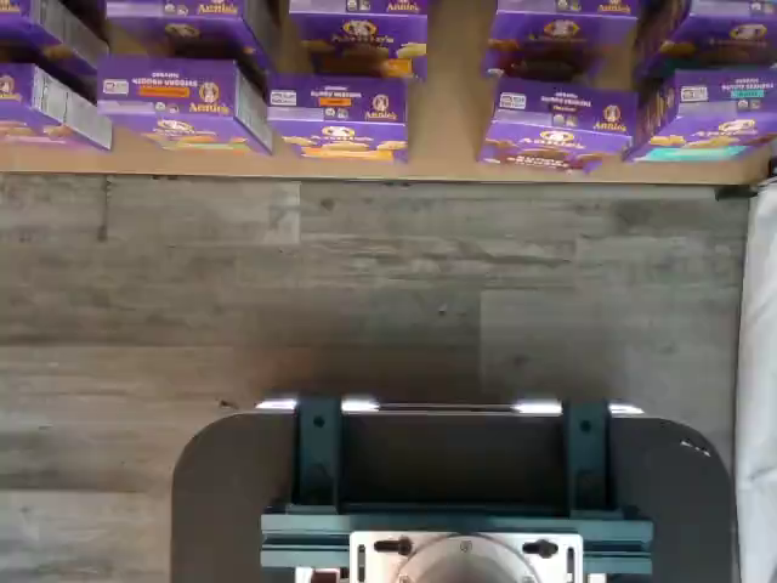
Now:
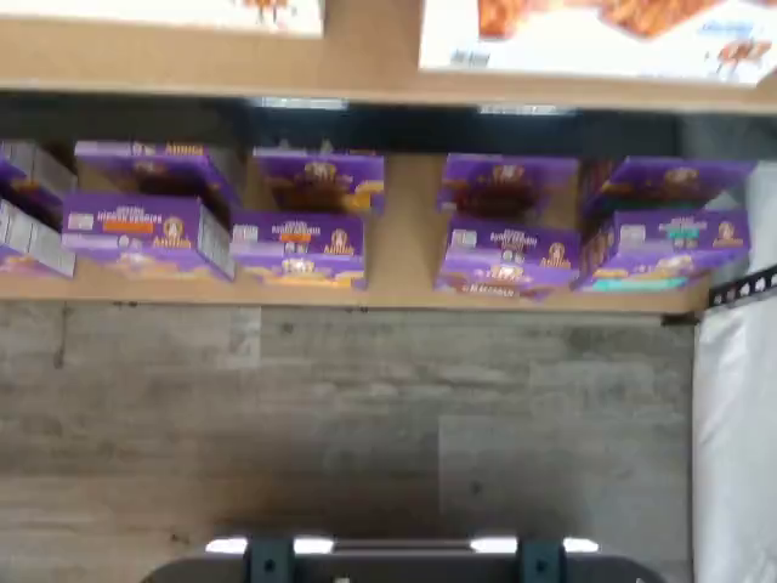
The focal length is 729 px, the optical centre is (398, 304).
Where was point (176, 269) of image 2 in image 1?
[214, 137]
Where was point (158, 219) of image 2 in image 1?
[194, 83]
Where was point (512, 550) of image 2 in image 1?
[557, 411]
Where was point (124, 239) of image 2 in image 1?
[160, 105]
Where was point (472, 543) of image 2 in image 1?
[515, 406]
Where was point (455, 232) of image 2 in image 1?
[503, 95]
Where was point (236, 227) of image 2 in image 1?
[273, 92]
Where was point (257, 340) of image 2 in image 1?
[297, 216]
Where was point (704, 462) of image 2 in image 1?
[751, 337]
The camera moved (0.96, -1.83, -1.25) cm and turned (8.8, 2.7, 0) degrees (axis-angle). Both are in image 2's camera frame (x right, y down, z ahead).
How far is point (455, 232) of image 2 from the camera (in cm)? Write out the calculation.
Match in image 1: (503, 95)
Lens distortion: small
With the camera's turn undone = (503, 95) rotated by (-8.8, -2.7, 0) degrees = (465, 213)
Shift in y = 213 − 232 = -19 px
Pixels from centre = 213 − 304 = -91 px
Depth = (focal length × move down − pixels from centre × move ahead) / shift = (729 × (-1.83) − (-91) × (-1.25)) / (-19) = (-1334.07 − 113.75) / (-19) = -1447.82 / (-19) = 76.2 cm
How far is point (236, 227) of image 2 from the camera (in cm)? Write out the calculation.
Match in image 1: (273, 92)
Lens distortion: small
With the camera's turn undone = (273, 92) rotated by (-8.8, -2.7, 0) degrees = (242, 208)
Shift in y = 208 − 227 = -19 px
Pixels from centre = 208 − 304 = -96 px
Depth = (focal length × move down − pixels from centre × move ahead) / shift = (729 × (-1.83) − (-96) × (-1.25)) / (-19) = (-1334.07 − 120) / (-19) = -1454.07 / (-19) = 76.5 cm
